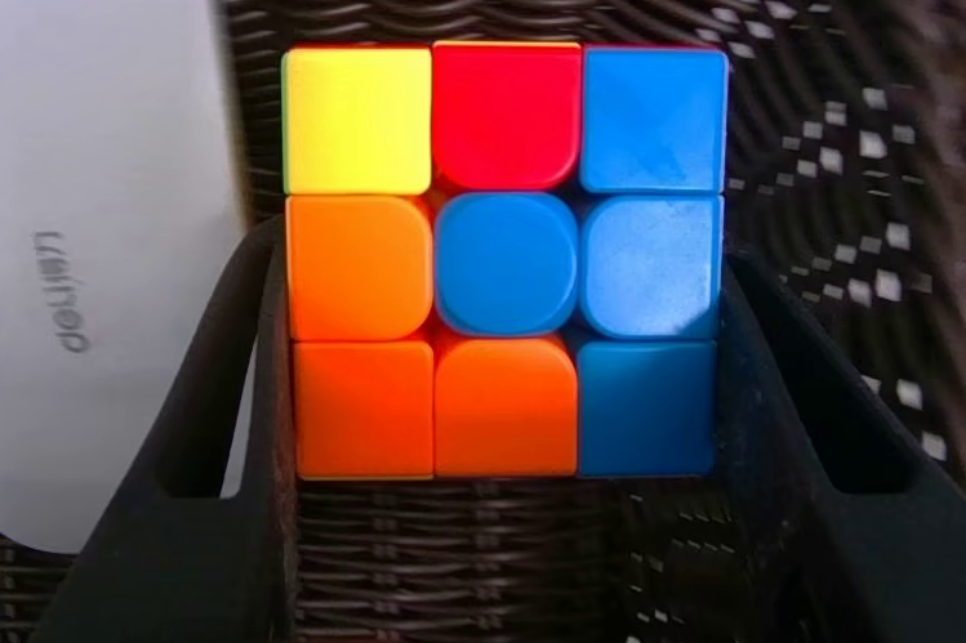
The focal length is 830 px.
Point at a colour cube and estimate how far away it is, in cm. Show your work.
Position in the image: (506, 166)
Edges: (505, 43), (509, 476)
Apparent span = √((509 - 505)² + (476 - 43)²) = 433 px
True span ≈ 5.8 cm
Depth = focal length × true span / apparent span = 830 × 5.8 / 433 = 11.1 cm
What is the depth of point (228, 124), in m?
0.13
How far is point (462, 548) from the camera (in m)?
0.19
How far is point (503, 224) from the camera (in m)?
0.11
